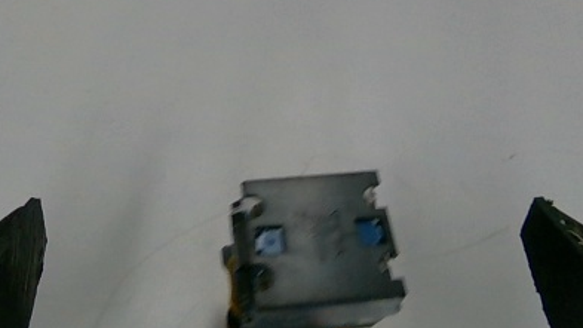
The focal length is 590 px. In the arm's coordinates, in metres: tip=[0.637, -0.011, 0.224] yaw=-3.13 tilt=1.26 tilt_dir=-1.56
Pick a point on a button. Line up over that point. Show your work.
Button: at (316, 266)
Spot straight below the gripper: (278, 260)
Error right in the image ≈ 0.008 m
Error up in the image ≈ -0.001 m
Image right, in the arm's axes = (cos(yaw), sin(yaw)) = (cos(-3.13), sin(-3.13)) = (-1.000, -0.012)
Image up, in the arm's axes = (-sin(yaw), cos(yaw)) = (0.012, -1.000)
Move = error right × image right + error up × image up = 0.008 × (-1.000, -0.012) + (-0.001) × (0.012, -1.000) = (-0.008, 0.001) m
Target = tip + move = (0.637, -0.011) + (-0.008, 0.001) = (0.629, -0.010) m
Distance to move = √((-0.008)² + 0.001²) = 0.008 m
Lined up already (within 0.02 m)? 0.008 < 0.02, so yes
